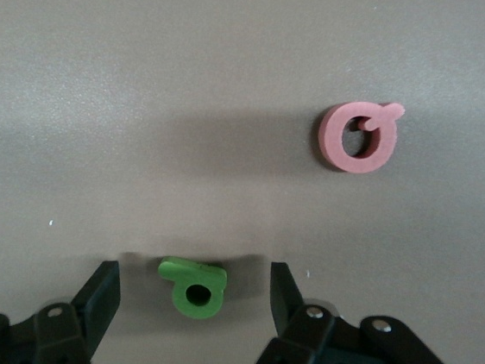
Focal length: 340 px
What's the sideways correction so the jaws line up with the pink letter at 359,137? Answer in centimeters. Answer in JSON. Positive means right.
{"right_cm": 7.8}

